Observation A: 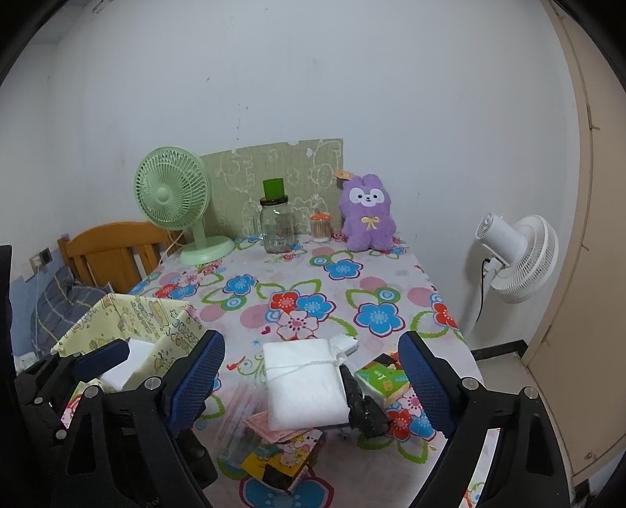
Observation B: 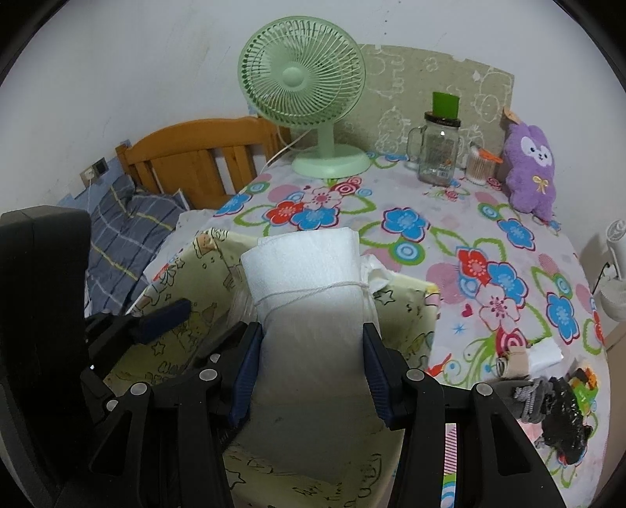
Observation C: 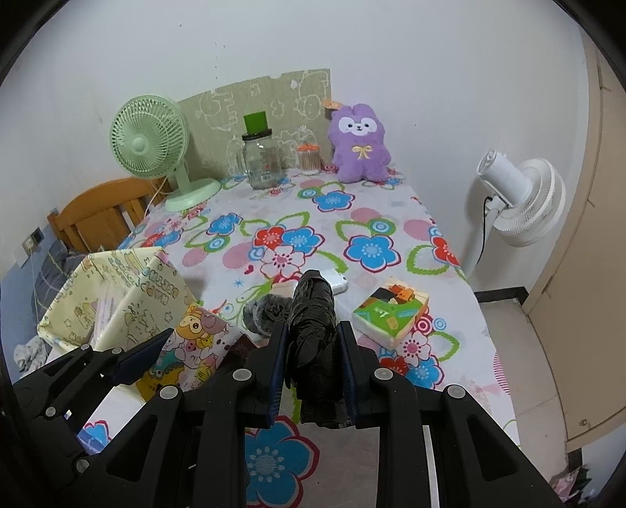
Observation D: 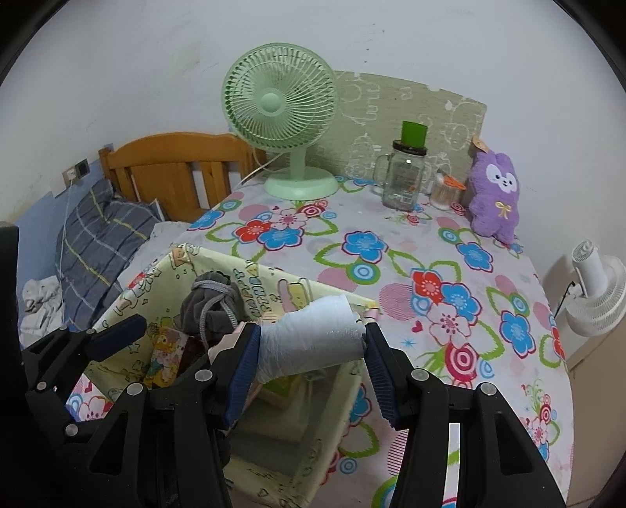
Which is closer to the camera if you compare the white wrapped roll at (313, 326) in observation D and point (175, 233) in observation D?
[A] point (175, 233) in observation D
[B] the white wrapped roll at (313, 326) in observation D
B
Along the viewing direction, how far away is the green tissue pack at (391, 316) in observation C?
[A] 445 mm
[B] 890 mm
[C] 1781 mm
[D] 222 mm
D
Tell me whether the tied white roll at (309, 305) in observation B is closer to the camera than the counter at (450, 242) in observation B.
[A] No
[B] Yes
B
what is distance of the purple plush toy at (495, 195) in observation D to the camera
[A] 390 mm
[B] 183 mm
A
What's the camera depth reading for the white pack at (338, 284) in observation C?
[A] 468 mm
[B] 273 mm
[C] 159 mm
B
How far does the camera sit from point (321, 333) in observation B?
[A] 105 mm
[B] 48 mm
A
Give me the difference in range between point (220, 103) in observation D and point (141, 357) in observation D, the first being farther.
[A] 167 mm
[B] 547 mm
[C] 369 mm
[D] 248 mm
C
